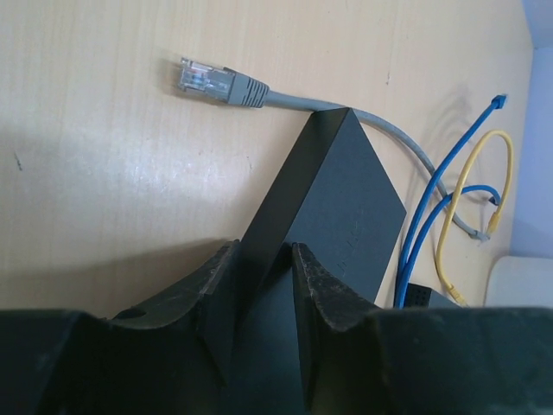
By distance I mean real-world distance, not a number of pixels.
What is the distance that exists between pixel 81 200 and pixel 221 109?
6.6 cm

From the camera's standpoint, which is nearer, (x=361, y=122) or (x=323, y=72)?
(x=323, y=72)

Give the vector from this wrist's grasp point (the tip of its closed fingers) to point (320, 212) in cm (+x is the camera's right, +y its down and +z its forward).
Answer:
(2.6, -1.6, 1.6)

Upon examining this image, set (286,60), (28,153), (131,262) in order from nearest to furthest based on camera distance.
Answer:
(28,153) < (131,262) < (286,60)

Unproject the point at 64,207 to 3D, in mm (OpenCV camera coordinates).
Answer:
(-67, -2, 104)

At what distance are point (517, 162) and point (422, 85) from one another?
20.06 inches

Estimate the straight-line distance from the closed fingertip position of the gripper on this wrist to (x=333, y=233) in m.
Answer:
0.042

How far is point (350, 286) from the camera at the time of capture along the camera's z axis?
0.611ft

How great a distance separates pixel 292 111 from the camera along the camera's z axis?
0.576ft

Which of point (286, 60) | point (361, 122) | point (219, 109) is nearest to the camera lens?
point (219, 109)

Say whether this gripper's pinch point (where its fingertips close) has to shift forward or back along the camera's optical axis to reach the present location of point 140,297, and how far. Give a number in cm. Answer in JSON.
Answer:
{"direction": "back", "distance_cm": 2.5}

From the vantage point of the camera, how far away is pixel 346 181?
18.0 cm

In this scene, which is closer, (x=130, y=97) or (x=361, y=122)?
(x=130, y=97)

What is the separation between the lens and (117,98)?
0.369ft

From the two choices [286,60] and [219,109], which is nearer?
[219,109]

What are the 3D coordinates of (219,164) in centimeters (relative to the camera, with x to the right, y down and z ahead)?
(-2.6, -2.0, 14.5)

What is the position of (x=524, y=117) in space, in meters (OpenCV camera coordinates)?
(0.495, -0.192, 0.675)

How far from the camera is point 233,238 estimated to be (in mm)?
155

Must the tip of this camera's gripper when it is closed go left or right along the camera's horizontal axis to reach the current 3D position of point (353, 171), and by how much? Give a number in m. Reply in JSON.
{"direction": "right", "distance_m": 0.047}

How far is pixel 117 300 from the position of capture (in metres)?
0.118

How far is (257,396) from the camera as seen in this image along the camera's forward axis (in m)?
0.144

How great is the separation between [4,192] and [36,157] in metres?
0.013

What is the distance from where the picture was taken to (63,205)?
10.4 cm

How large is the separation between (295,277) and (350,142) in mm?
94

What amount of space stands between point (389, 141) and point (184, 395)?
232mm

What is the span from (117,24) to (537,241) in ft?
2.655

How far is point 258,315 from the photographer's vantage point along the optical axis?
0.141m
